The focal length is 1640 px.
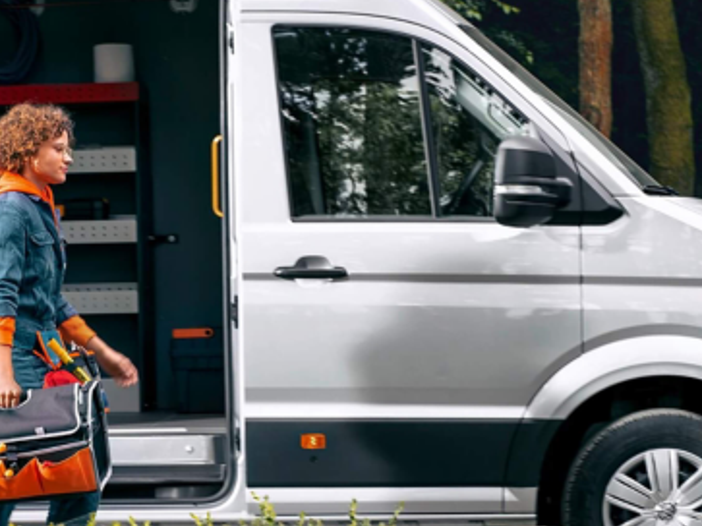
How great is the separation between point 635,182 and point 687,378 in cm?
80

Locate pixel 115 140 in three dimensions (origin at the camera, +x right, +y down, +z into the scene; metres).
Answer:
(-1.40, -0.73, 9.75)

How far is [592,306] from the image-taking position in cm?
647

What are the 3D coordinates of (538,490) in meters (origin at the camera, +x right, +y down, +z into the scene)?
(0.74, 0.90, 6.55)

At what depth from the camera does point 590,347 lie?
647cm

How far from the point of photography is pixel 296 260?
6.40 meters

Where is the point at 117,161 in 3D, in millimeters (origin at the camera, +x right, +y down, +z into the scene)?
(-1336, -581, 9352)

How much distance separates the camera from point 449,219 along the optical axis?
6509 mm

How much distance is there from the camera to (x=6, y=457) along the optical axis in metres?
5.09

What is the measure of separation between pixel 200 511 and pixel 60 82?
4.29 m

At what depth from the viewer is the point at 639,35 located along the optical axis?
60.0ft

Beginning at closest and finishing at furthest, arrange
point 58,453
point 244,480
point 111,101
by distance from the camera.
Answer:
point 58,453 → point 244,480 → point 111,101

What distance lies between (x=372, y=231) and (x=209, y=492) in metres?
1.33

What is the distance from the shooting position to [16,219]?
5311mm

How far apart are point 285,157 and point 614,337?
1.46 metres

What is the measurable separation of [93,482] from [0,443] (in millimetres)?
332

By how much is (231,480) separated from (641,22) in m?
12.8

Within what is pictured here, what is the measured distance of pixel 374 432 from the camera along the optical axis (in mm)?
6413

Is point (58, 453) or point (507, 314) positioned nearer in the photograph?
point (58, 453)

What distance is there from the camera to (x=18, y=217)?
5320 mm

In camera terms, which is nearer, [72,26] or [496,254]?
[496,254]

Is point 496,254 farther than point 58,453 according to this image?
Yes

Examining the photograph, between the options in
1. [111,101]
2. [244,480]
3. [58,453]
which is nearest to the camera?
[58,453]
